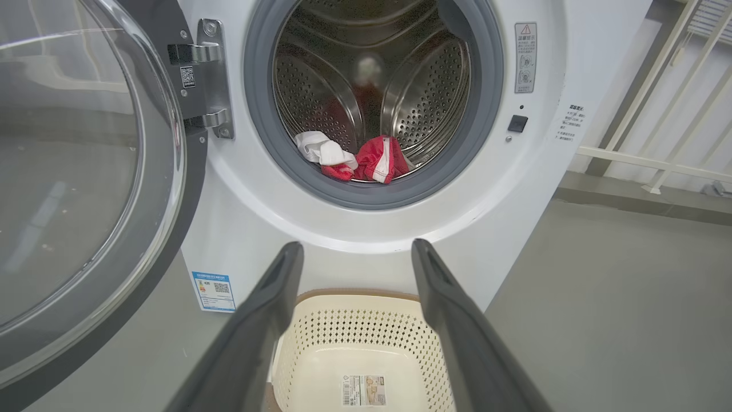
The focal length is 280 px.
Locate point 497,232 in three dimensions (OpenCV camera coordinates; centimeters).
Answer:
(21.5, 4.9, 44.1)

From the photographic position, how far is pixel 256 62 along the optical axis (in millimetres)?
322

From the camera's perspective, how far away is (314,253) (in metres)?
0.46

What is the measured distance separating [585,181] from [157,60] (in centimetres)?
157.0

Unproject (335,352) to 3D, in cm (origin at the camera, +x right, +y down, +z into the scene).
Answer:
(-5.4, 28.9, 52.8)

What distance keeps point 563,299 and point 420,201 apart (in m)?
0.57

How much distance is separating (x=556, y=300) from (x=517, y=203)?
47.4cm

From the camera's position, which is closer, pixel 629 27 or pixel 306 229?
pixel 629 27

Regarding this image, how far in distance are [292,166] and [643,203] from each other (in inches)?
60.15

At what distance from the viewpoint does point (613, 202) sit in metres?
1.18

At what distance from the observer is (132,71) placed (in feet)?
0.72

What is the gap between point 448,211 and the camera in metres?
0.44

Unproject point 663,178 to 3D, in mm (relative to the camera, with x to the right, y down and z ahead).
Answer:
(1337, -104, 1167)

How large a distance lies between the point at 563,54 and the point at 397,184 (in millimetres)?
268

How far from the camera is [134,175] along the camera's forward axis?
0.829 ft

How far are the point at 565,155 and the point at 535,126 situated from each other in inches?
2.42

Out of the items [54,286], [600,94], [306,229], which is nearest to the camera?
[54,286]

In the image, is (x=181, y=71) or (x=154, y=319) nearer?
(x=181, y=71)

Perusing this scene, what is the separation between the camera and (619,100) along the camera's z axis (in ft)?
3.78

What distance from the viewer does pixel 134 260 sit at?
27.1 centimetres

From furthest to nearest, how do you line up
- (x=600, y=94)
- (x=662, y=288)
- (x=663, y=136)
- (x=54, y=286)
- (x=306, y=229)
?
1. (x=663, y=136)
2. (x=662, y=288)
3. (x=306, y=229)
4. (x=600, y=94)
5. (x=54, y=286)

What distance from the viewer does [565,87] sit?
1.071 feet
